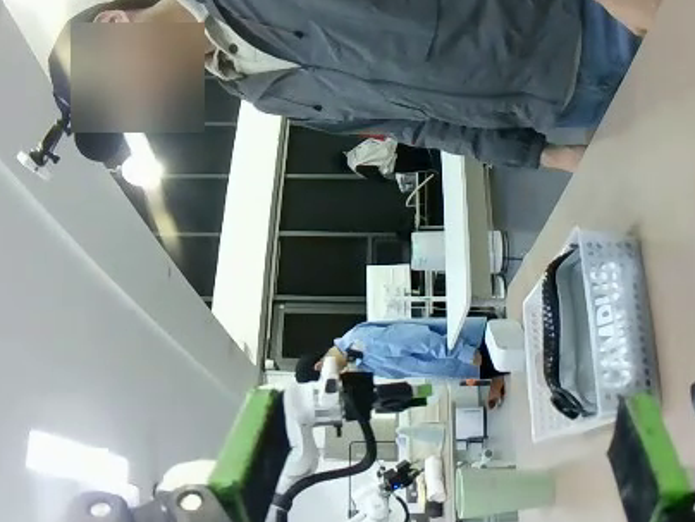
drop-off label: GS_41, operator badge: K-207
Input: So how far away from us is the basket seen at (592, 335) in this picture? (in metres)
Output: 0.59
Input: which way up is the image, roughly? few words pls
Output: rotated sideways, about 90 degrees
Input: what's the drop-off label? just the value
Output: GS_41
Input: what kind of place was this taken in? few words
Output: an indoor lab or workshop
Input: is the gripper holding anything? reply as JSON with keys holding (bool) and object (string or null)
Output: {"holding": false, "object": null}
